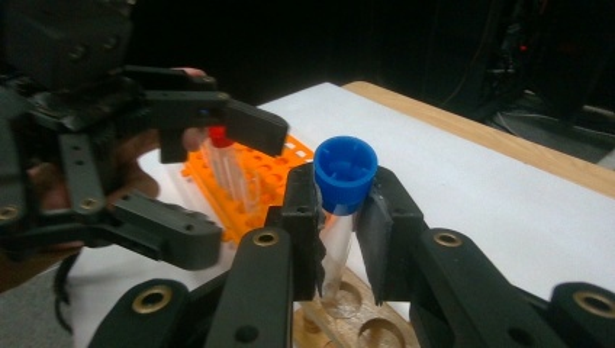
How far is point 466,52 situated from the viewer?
4.528 feet

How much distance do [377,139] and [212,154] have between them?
0.887 feet

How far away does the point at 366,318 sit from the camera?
0.164 m

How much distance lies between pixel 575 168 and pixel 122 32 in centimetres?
52.1

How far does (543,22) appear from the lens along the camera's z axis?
65.95 inches

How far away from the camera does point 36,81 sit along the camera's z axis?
136 millimetres

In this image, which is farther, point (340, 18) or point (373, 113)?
point (340, 18)

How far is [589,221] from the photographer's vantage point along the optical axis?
0.319m

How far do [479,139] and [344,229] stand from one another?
473mm

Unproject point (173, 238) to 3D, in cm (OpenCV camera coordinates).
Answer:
(-5.0, 2.4, 11.8)

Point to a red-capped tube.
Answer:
(219, 138)

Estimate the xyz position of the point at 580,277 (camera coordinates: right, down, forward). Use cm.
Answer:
(23.6, 9.0, 27.0)

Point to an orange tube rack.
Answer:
(280, 166)

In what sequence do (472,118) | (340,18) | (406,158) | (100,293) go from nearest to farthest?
(100,293), (406,158), (340,18), (472,118)

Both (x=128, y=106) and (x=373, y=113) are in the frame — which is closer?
(x=128, y=106)

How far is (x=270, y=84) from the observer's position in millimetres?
1262

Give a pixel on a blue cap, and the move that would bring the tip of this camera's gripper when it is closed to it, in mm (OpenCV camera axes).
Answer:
(345, 173), offset (1, -7, -36)

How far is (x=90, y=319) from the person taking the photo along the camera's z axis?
0.265 m

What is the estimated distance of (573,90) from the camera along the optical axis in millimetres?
1410

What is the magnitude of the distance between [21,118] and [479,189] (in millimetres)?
402
